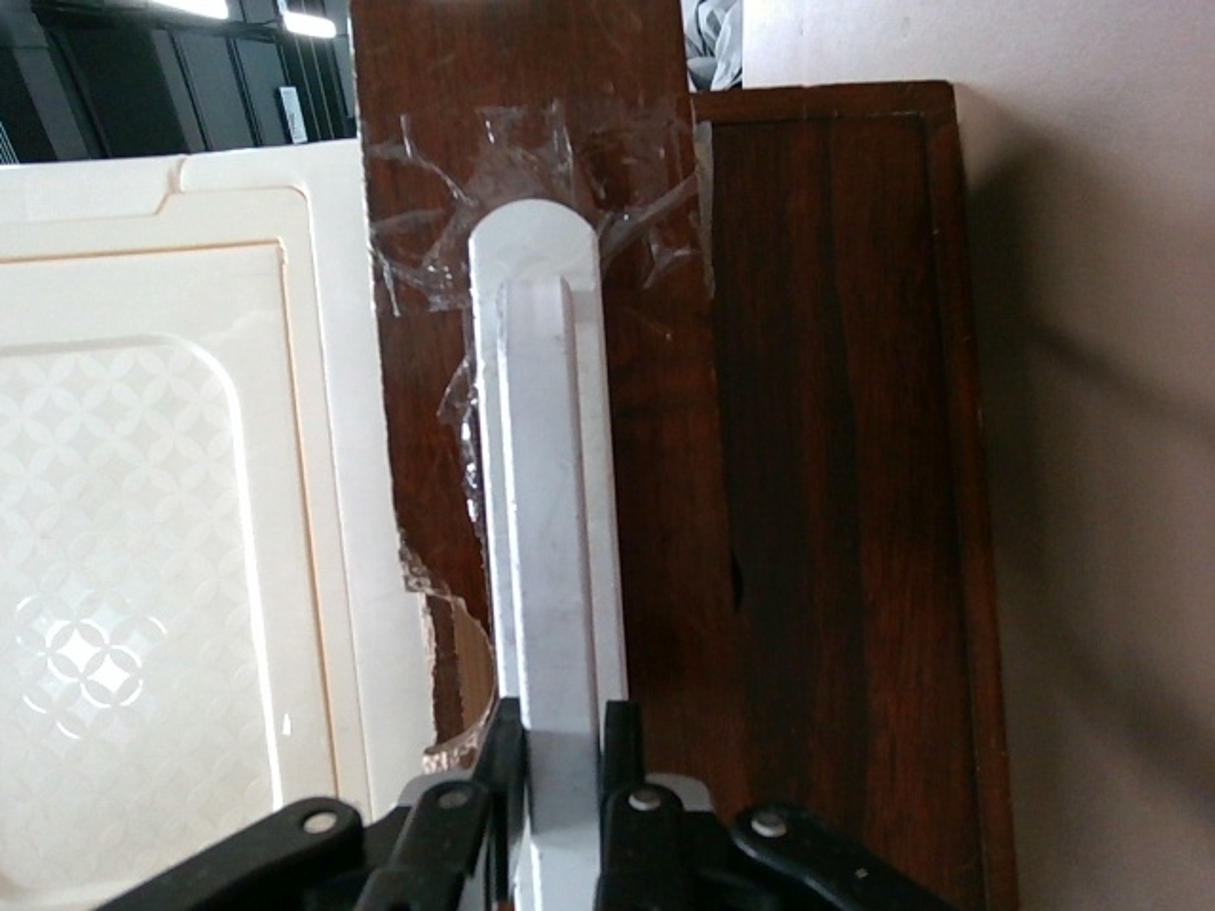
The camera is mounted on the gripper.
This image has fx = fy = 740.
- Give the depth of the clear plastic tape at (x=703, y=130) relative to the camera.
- Depth: 179mm.
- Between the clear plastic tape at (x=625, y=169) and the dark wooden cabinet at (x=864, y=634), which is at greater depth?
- The dark wooden cabinet, by depth.
